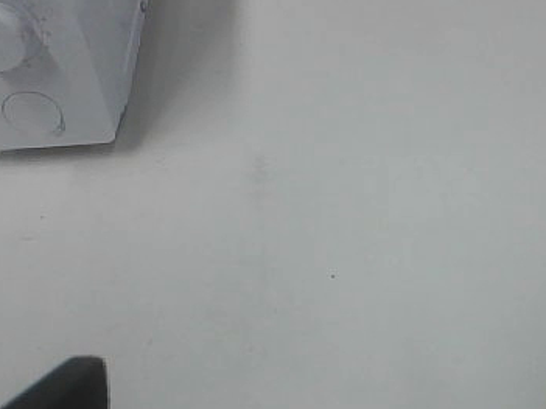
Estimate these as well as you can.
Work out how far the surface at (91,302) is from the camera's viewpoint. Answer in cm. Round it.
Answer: That's 45 centimetres.
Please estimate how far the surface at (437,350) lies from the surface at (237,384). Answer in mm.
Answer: Around 107 millimetres.
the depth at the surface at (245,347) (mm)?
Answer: The camera is 419 millimetres from the surface at (245,347).
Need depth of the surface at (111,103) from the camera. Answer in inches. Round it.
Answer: Roughly 20 inches.
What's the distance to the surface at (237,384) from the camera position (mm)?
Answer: I'd estimate 403 millimetres.
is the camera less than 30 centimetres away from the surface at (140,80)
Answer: No.
